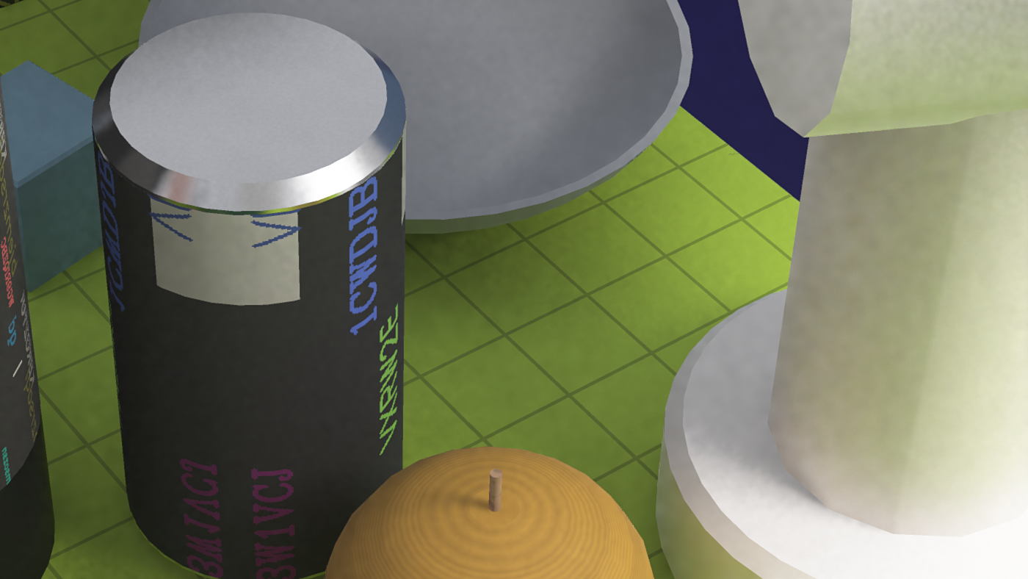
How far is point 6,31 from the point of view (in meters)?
0.754

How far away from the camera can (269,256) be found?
0.527 m

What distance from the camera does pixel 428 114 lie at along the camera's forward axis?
72.6 cm

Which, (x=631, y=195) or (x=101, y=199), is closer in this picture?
(x=101, y=199)

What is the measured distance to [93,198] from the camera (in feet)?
2.205

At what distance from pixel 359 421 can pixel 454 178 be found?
147 millimetres

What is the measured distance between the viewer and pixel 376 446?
0.584m

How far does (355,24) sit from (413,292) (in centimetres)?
11.2

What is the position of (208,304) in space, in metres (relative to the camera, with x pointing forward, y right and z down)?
(0.536, -0.064, 0.003)

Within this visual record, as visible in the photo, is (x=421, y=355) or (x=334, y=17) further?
(x=334, y=17)

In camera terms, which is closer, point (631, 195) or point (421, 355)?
point (421, 355)

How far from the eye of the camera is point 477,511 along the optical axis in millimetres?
529

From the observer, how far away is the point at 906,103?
1.554 ft

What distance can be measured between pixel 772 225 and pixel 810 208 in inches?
6.25

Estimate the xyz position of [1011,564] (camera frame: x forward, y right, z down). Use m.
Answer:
(0.566, 0.110, 0.061)

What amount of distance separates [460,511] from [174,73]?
11.1 cm

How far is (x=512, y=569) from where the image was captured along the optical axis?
52.0 centimetres
